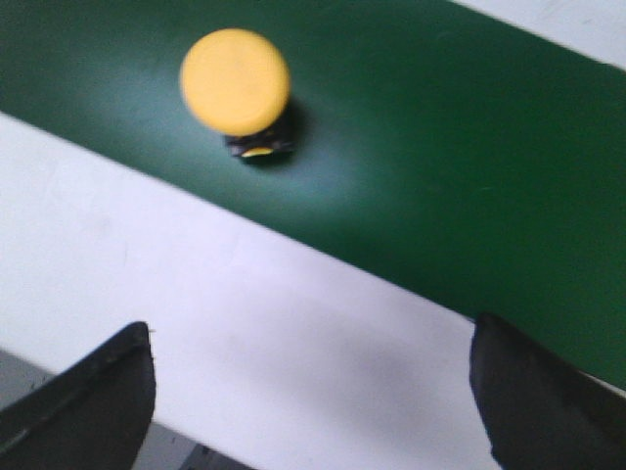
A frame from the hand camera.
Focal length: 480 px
Of the spot at pixel (x=581, y=207) and the spot at pixel (x=398, y=340), the one in front from the camera's view is the spot at pixel (x=581, y=207).
From the viewpoint of this photo, the spot at pixel (x=95, y=218) is 309 millimetres away.
Going straight from the spot at pixel (x=442, y=194) to the spot at pixel (x=95, y=218) covers 214 millimetres.
Of the pair the spot at pixel (x=505, y=190) and the spot at pixel (x=461, y=359), the one farther out is the spot at pixel (x=461, y=359).
Of the spot at pixel (x=462, y=364) and the spot at pixel (x=442, y=194), the lower depth value goes to the spot at pixel (x=442, y=194).
Between the spot at pixel (x=398, y=340) and the spot at pixel (x=462, y=364), the distance is 43 millimetres.
